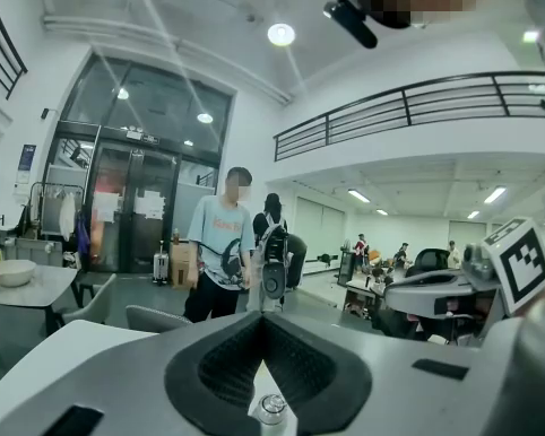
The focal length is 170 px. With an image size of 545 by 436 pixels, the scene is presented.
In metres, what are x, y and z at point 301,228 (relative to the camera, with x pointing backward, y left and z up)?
(-4.764, -0.812, -0.297)

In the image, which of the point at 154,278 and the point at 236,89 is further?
the point at 236,89

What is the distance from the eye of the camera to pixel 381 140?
2.286 metres

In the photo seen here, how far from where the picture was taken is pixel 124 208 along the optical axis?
247.2 centimetres

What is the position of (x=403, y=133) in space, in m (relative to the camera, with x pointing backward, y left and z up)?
(-2.041, -1.884, 1.225)

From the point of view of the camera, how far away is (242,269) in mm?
1240

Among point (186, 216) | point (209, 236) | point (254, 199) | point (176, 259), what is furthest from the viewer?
point (254, 199)

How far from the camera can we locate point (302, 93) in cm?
375.6

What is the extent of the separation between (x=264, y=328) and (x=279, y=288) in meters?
1.999

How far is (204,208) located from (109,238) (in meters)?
2.732

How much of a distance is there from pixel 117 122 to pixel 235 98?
8.464 feet

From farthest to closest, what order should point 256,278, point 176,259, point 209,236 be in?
point 176,259, point 256,278, point 209,236

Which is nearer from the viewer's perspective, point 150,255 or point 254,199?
point 150,255

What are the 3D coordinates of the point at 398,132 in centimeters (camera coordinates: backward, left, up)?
(-209.2, -184.6, 125.8)

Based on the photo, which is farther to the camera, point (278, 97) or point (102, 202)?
point (278, 97)

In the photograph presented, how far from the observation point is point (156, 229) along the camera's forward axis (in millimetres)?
2855

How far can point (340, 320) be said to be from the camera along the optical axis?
232.2cm

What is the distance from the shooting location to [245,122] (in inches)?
145.54

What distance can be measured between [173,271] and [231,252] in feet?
6.346

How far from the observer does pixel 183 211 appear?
10.487 ft

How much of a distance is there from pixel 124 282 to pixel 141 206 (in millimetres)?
1434

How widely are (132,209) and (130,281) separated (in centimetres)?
132.2

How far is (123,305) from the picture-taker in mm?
1575
